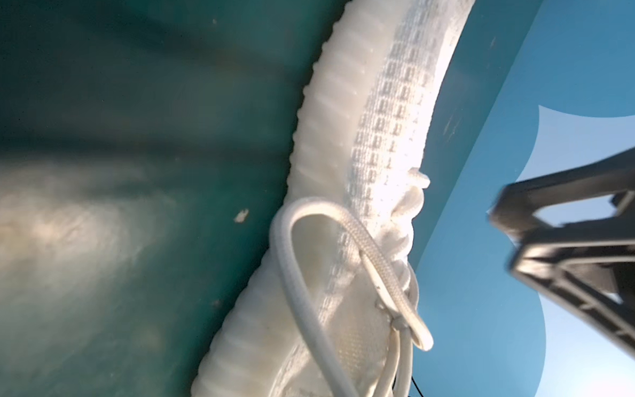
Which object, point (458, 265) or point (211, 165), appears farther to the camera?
point (458, 265)

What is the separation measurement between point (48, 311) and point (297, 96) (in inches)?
3.67

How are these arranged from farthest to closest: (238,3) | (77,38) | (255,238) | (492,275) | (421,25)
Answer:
(492,275) → (255,238) → (421,25) → (238,3) → (77,38)

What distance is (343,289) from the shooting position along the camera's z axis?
0.143m

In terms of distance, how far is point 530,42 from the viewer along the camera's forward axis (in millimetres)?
607

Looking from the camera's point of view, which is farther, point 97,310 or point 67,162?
point 97,310

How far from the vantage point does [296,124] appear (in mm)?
144

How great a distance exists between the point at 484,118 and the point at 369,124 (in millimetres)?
574

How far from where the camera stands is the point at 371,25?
123mm

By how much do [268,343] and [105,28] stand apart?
4.30 inches

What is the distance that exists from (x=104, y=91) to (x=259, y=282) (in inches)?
3.62

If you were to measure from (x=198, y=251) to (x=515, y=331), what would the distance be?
740 millimetres

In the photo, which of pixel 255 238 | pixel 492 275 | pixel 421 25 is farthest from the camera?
pixel 492 275

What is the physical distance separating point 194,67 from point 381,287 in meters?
0.092

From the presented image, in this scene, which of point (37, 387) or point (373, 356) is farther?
point (373, 356)

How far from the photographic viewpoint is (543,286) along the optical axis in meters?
0.110

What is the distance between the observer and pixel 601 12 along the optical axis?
554mm

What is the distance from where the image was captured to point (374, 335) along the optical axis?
13.8 cm

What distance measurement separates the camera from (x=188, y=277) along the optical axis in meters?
0.134

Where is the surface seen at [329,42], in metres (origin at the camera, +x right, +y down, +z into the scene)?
(0.005, -0.051, 0.128)

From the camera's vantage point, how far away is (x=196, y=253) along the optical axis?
131 millimetres

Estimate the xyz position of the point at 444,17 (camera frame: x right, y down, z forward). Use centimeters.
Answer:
(4.7, -6.1, 12.7)

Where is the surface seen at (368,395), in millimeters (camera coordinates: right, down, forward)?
(20, 68, 130)
